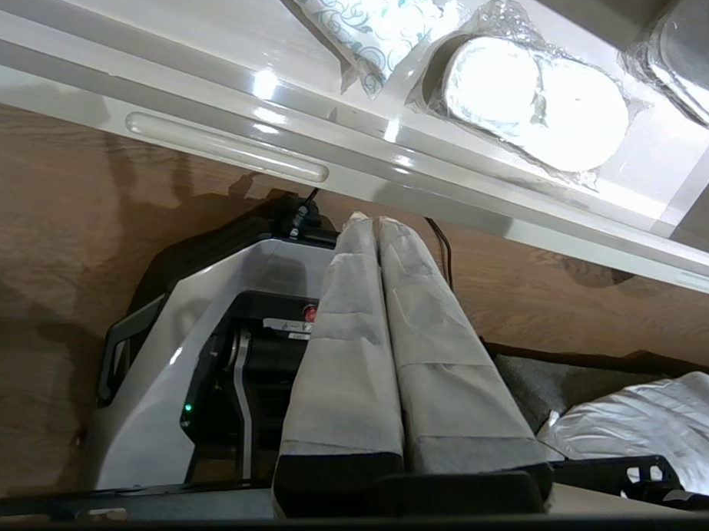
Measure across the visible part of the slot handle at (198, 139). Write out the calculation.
True size ≈ 12.0 cm
Edge pixels: (125, 120), (327, 174)
Size in the image = √((327 - 125)² + (174 - 120)²) = 209 px
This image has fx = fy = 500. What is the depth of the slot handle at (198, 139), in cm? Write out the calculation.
Distance = focal length · true size / size in the image = 500 · 12.0 / 209 = 28.7 cm
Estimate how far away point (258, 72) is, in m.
0.485
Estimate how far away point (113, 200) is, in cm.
88.1
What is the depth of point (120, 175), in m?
0.865
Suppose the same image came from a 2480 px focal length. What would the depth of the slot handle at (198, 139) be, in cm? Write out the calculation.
Distance = focal length · true size / size in the image = 2480 · 12.0 / 209 = 142.4 cm
